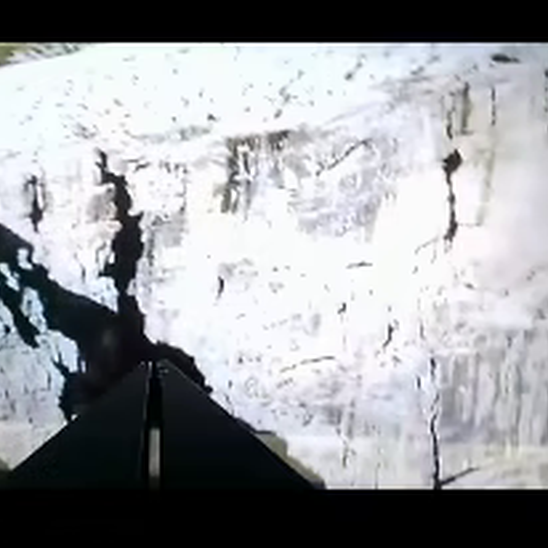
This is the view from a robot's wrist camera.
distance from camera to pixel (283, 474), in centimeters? about 10.3 cm
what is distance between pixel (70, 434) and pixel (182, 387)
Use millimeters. about 32 mm
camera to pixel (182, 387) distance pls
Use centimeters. about 14.2 cm
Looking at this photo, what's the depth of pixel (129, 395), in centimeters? about 13.6 cm
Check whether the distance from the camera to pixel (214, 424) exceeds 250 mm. no
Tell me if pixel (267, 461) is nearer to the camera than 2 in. no
